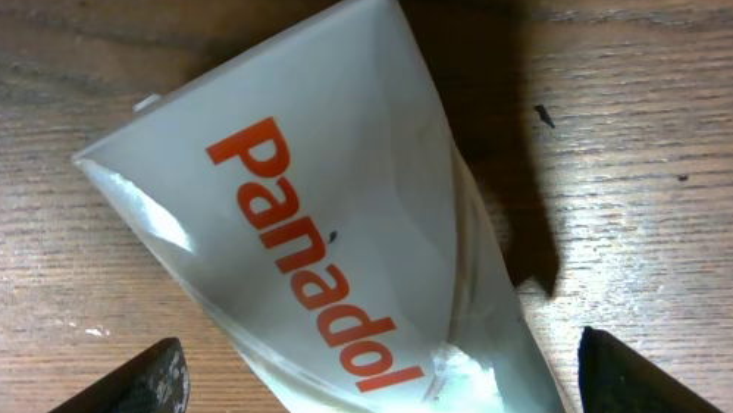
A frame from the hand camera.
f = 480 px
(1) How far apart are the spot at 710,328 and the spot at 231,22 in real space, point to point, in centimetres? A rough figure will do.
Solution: I get 12 centimetres.
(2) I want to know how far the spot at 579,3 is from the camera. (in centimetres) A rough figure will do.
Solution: The camera is 8 centimetres from the spot at 579,3.
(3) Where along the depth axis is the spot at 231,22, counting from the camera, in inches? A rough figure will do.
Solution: I'd say 3 inches.
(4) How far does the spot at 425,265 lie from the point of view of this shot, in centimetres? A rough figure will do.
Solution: It's 7 centimetres away.
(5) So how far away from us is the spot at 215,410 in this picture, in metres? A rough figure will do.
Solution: Its depth is about 0.13 metres.
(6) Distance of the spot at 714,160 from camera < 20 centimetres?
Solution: yes
